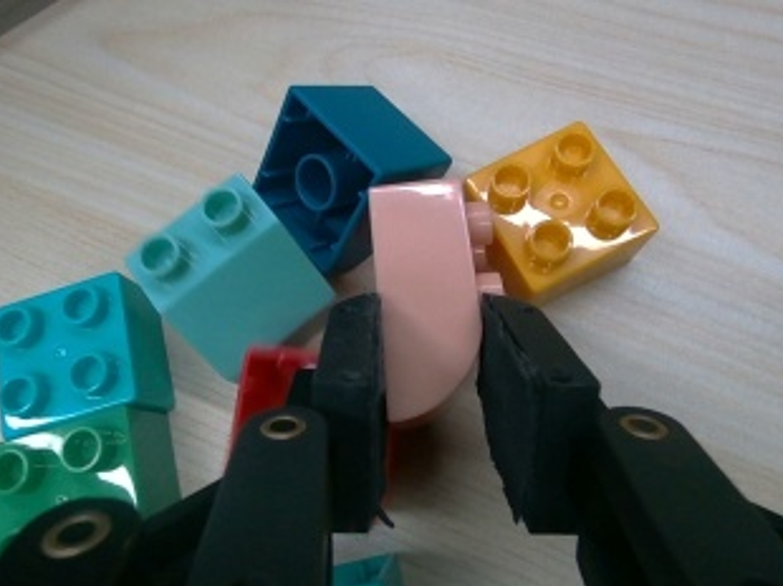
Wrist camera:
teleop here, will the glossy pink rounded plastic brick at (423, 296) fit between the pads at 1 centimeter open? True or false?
false
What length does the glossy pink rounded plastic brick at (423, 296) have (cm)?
3.7
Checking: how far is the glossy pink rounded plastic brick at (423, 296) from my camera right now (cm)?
9.3
